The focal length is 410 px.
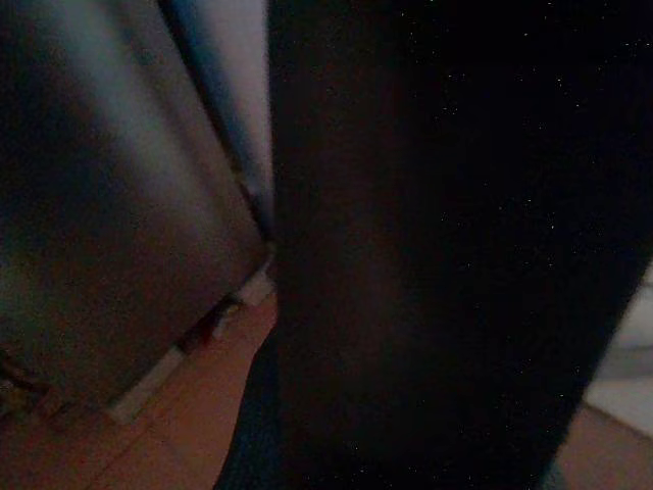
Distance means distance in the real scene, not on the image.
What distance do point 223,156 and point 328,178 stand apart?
2.992 feet

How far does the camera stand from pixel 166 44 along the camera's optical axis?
0.75m

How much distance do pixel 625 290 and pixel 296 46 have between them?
0.128 ft

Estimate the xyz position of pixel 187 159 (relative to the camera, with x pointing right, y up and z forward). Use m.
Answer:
(-0.289, 0.168, 0.847)

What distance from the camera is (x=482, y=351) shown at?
0.155 ft

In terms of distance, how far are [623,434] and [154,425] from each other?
918mm

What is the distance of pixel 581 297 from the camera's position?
4.3cm

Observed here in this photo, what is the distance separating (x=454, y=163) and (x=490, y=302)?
0.052 feet

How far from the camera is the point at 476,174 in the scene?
0.04m

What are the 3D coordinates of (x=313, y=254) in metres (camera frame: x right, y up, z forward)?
(-0.002, -0.001, 0.046)

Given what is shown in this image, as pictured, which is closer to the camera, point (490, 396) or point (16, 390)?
point (490, 396)

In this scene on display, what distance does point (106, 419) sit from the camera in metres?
0.95

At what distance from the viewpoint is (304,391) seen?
0.05 m

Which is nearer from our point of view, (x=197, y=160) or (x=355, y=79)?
(x=355, y=79)

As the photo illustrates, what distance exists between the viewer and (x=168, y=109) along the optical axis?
0.79 m

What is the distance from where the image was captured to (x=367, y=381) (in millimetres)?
51

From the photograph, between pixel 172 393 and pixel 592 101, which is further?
pixel 172 393

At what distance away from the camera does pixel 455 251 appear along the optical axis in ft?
0.14

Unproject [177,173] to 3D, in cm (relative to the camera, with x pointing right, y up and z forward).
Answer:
(-30.7, 14.0, 83.9)

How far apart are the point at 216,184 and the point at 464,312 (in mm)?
917

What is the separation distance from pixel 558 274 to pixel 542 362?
0.034 feet
